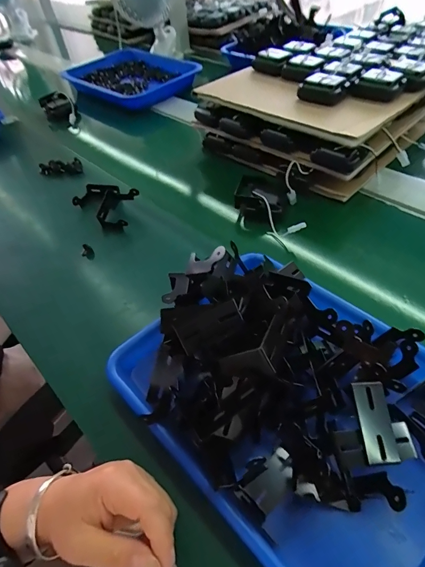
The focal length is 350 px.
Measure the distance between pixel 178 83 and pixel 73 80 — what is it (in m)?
0.42

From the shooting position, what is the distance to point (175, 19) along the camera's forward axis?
108.2cm

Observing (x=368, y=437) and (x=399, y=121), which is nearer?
(x=368, y=437)

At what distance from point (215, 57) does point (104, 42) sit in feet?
2.42

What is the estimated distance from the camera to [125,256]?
0.55 m

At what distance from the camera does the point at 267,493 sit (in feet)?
0.99

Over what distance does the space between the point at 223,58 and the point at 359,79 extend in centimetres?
59.4

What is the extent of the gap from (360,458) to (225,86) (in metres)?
0.68

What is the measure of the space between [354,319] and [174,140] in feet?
2.99

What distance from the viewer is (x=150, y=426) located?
30.9 cm

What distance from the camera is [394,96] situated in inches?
22.61

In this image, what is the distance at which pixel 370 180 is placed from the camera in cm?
59.7

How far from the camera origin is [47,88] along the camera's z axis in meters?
1.51

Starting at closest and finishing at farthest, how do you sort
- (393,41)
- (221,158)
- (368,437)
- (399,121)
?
1. (368,437)
2. (399,121)
3. (221,158)
4. (393,41)

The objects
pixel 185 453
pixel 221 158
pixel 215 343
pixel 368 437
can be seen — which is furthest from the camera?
pixel 221 158

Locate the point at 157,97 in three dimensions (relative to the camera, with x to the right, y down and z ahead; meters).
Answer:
(-0.145, -0.489, 0.919)

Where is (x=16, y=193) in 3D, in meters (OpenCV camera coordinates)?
(-0.557, -0.257, 0.996)

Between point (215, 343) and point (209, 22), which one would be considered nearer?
point (215, 343)

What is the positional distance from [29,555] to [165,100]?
96.9cm

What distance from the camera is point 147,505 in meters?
0.24

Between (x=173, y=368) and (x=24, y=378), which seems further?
(x=24, y=378)

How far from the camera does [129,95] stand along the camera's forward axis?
0.94m

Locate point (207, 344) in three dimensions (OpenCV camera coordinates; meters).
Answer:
(-0.005, 0.062, 0.353)
